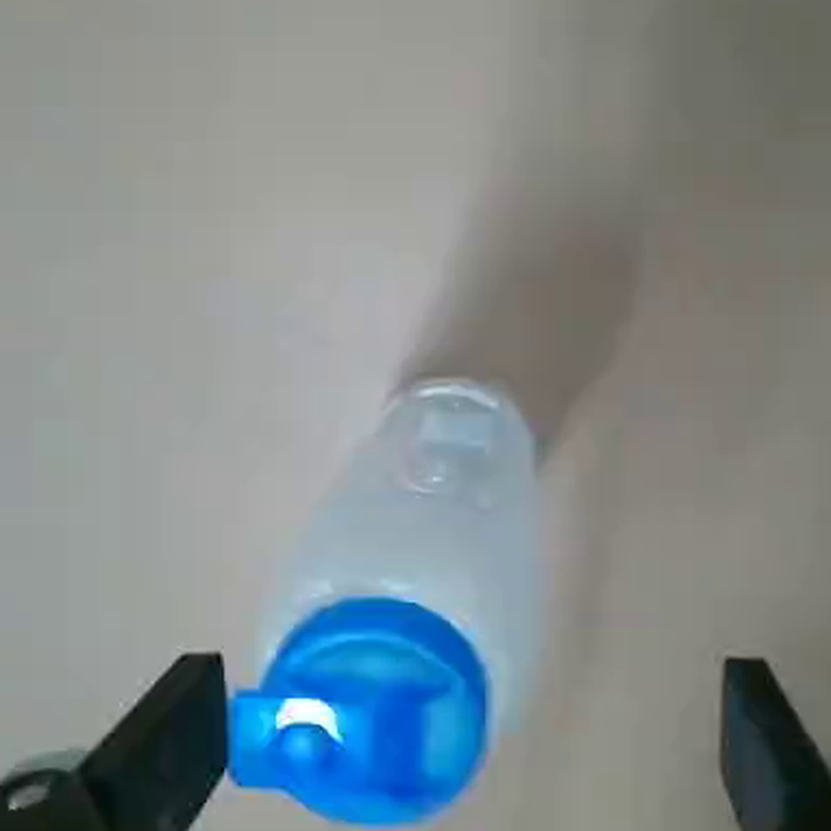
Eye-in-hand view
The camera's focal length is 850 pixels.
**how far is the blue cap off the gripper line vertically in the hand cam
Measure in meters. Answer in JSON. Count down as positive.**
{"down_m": 0.040}

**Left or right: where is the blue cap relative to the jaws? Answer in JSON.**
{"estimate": "left"}

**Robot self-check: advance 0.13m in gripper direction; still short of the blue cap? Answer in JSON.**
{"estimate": false}

